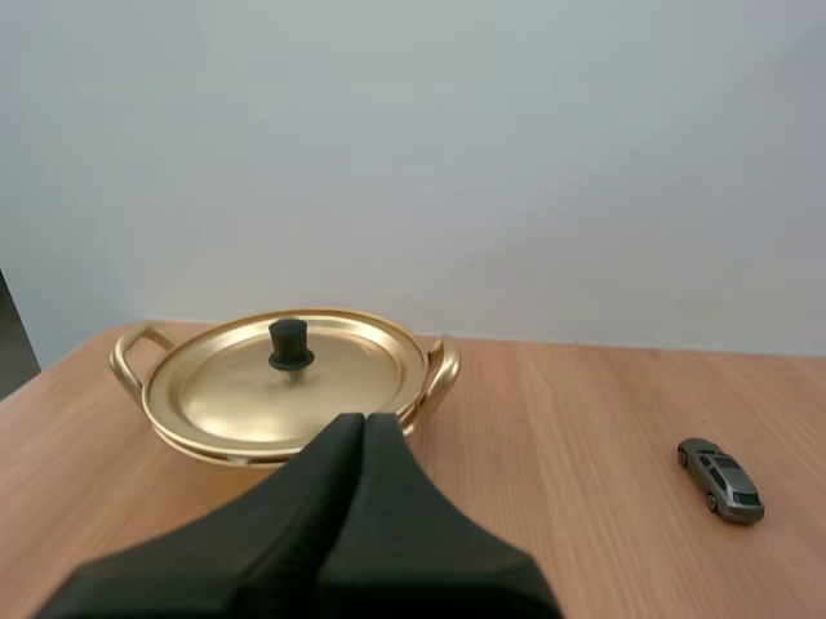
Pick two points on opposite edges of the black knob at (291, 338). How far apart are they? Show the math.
Actual span ≈ 3.1 cm
Opposite edges: (291, 319), (291, 370)
Span in pixels = 370 − 319 = 51 px
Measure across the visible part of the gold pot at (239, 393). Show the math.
Actual span ≈ 17.6 cm
Opposite edges: (137, 401), (457, 372)
Span in pixels = √((457 − 137)² + (401 − 372)²) = 321 px
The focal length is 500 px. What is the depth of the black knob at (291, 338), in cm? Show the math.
Depth = focal length × actual span / span in pixels = 500 × 3.1 / 51 = 30.4 cm
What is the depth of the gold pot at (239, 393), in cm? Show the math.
Depth = focal length × actual span / span in pixels = 500 × 17.6 / 321 = 27.4 cm
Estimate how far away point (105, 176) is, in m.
0.458
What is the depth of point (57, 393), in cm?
40.6
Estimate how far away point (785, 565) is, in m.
0.275
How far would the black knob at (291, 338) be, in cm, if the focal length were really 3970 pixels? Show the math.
Depth = focal length × actual span / span in pixels = 3970 × 3.1 / 51 = 241.3 cm
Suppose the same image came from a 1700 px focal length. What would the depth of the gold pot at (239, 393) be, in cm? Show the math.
Depth = focal length × actual span / span in pixels = 1700 × 17.6 / 321 = 93.2 cm
